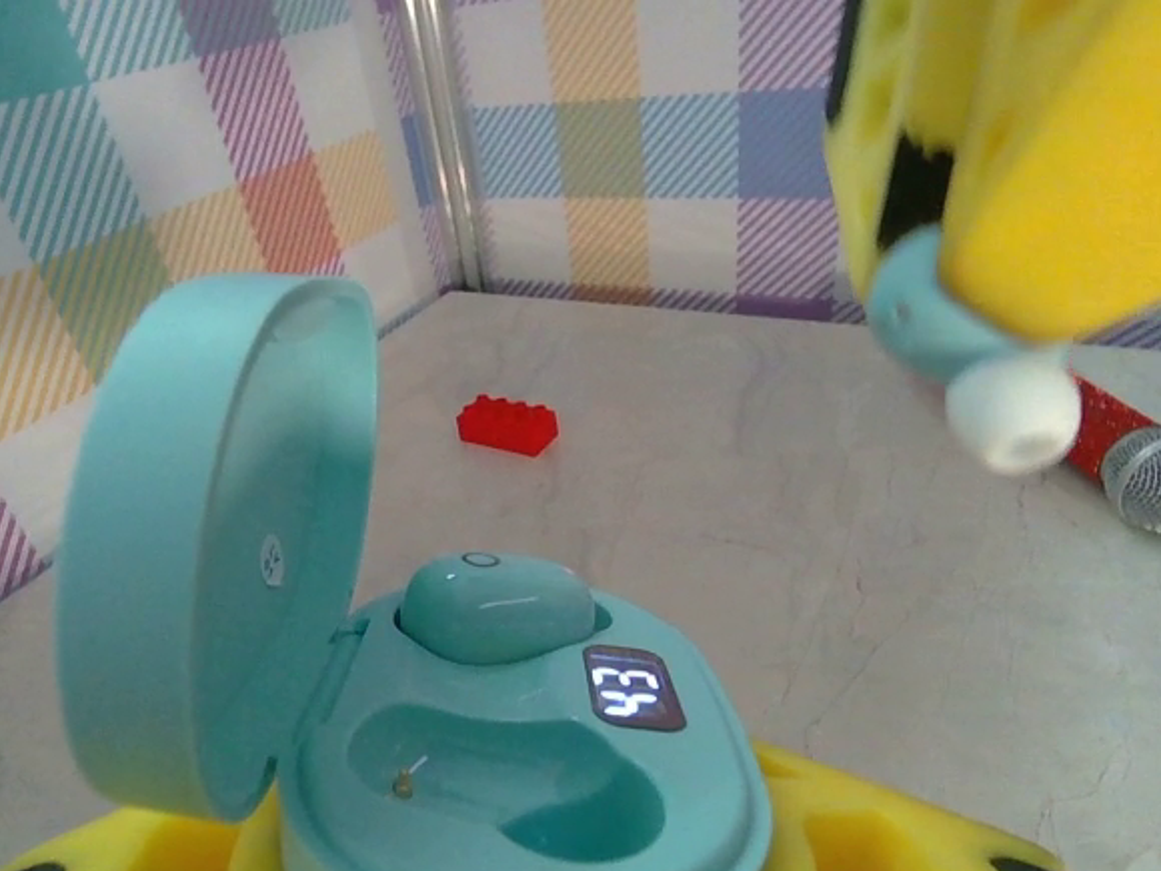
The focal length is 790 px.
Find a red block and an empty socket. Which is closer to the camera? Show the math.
Red block: at (509, 423), depth: about 53.4 cm
Empty socket: at (499, 771), depth: about 6.6 cm
Compare the depths: 6.6 < 53.4
Answer: empty socket
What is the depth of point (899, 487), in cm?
44.9
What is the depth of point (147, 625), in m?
0.047
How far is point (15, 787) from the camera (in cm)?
35.9
